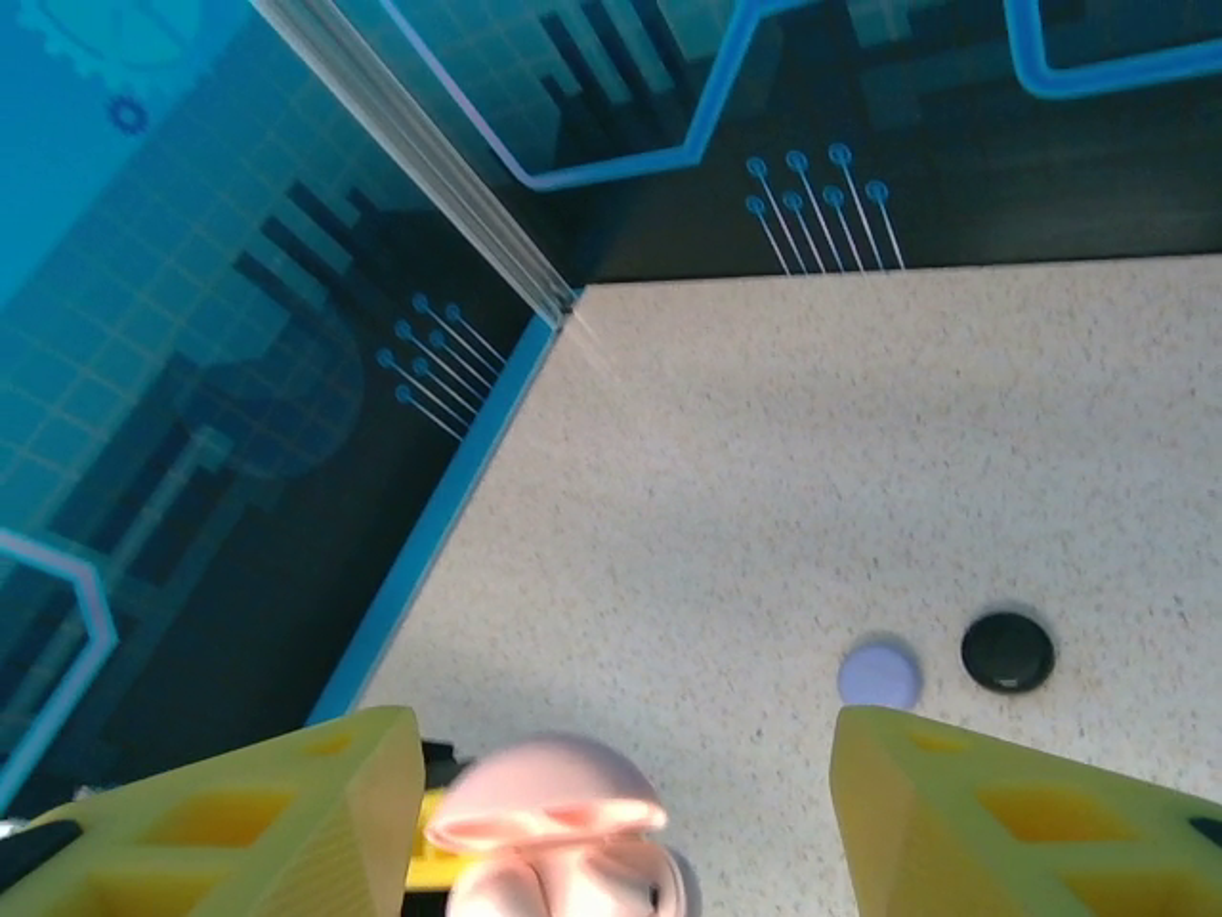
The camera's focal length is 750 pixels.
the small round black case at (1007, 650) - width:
0.048m
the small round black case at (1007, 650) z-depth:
0.429m
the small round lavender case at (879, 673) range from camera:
0.461m
